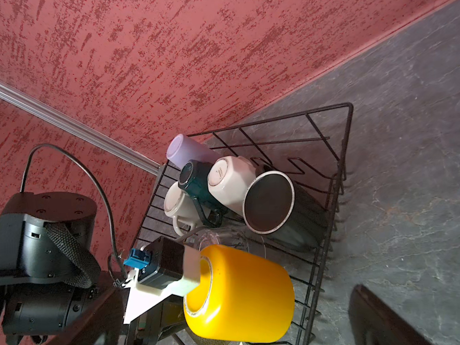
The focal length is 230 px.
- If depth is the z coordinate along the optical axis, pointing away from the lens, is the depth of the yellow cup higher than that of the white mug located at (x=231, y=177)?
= no
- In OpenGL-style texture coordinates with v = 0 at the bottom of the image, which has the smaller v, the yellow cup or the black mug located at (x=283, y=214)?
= the yellow cup
